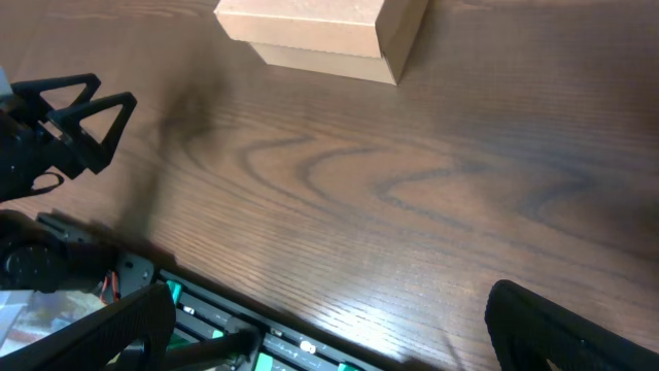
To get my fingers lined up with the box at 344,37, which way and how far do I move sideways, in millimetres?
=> Something like 15 millimetres to the right.
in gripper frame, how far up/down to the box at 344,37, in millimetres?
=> The gripper should go 66 millimetres up.
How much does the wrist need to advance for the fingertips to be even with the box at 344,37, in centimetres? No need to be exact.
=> Around 27 centimetres forward.
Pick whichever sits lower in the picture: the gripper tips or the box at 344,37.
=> In the picture, the gripper tips appear lower than the box at 344,37.
